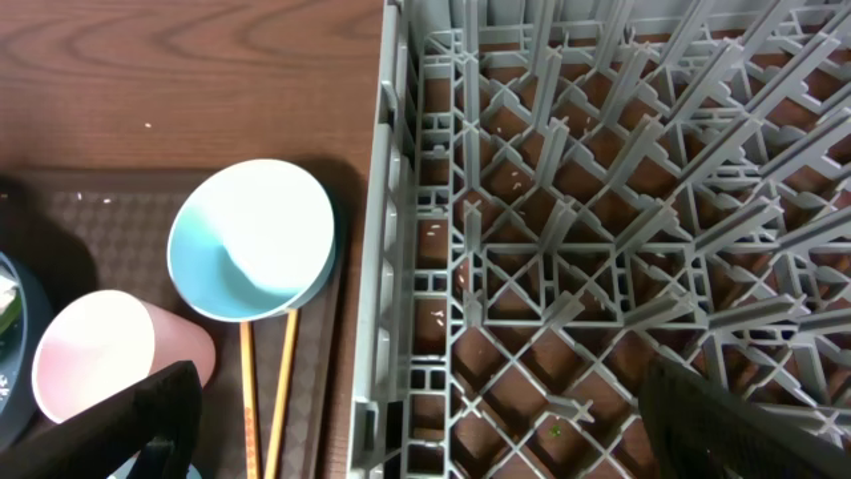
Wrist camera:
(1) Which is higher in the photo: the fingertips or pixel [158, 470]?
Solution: the fingertips
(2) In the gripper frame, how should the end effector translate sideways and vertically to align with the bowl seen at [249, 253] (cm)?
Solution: left: 13.8 cm, down: 8.2 cm
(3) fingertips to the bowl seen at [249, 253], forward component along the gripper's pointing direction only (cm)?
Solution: about 23.3 cm
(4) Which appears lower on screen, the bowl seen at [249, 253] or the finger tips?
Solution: the finger tips
